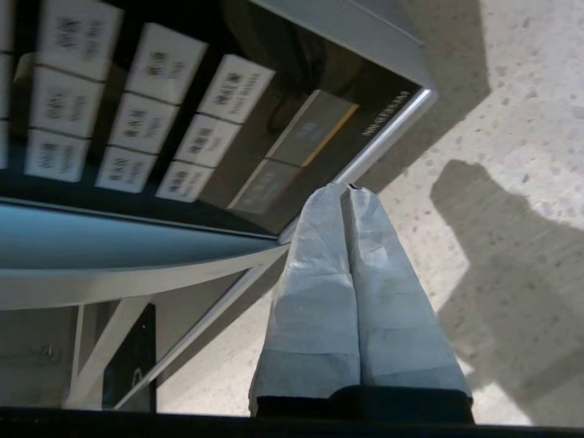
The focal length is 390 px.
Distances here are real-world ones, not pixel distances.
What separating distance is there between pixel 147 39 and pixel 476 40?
0.160 metres

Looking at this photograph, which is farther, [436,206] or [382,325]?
[436,206]

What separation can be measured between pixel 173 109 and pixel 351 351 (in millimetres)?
108

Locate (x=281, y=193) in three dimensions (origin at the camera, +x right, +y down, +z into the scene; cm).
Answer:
(-0.5, -1.2, 19.5)

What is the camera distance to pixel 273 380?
7.0 centimetres

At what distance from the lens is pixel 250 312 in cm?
32.1

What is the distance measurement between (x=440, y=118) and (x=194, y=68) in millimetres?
133

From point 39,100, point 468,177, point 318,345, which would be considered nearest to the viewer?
point 318,345

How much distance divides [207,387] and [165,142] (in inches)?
10.93

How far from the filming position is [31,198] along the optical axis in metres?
0.162

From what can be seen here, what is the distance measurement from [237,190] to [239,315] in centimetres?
17.5

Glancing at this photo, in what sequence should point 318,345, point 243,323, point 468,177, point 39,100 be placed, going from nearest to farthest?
1. point 318,345
2. point 39,100
3. point 468,177
4. point 243,323

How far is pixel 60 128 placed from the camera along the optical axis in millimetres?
139

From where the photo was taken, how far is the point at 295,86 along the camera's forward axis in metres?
0.144

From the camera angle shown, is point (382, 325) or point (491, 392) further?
point (491, 392)

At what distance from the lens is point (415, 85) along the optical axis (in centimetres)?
15.4

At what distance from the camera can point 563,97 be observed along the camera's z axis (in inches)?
6.22

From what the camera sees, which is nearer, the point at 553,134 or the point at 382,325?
the point at 382,325

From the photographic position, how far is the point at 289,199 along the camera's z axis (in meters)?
0.200

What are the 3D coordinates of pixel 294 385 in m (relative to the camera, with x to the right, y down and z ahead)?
(0.000, 0.029, 0.069)

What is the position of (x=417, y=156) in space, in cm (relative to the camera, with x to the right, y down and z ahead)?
(6.8, -3.4, 21.3)

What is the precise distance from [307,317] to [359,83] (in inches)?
4.02

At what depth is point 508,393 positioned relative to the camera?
0.521ft
